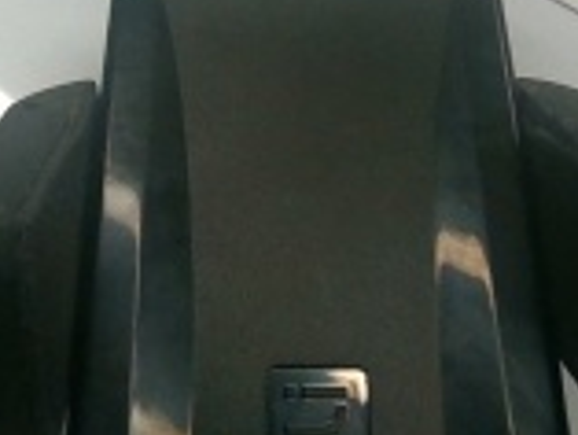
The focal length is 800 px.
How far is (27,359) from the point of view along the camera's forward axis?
0.233 ft

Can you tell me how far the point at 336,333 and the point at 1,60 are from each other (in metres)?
0.087

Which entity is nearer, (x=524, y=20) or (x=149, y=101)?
(x=149, y=101)

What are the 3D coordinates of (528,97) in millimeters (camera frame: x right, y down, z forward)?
(28, -14, 95)

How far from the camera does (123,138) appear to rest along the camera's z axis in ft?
0.289

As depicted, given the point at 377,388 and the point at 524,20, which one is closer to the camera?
the point at 377,388

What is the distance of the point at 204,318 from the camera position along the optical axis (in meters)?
0.079

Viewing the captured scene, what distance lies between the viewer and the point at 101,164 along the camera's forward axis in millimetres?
88

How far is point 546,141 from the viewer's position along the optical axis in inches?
3.48

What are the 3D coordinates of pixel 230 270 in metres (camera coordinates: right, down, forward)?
(-0.006, 0.005, 0.081)

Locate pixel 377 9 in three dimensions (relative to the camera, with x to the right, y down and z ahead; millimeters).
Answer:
(11, -25, 96)

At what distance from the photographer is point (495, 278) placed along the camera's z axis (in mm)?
83

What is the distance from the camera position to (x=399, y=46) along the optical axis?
0.308 ft

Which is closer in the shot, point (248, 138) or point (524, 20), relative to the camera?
point (248, 138)

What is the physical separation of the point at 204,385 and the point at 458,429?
24mm

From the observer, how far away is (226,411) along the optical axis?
75mm

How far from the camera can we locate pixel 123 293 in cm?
8.1

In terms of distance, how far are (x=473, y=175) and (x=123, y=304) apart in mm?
39

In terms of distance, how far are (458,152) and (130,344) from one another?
4.0 cm

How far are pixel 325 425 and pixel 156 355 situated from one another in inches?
0.68
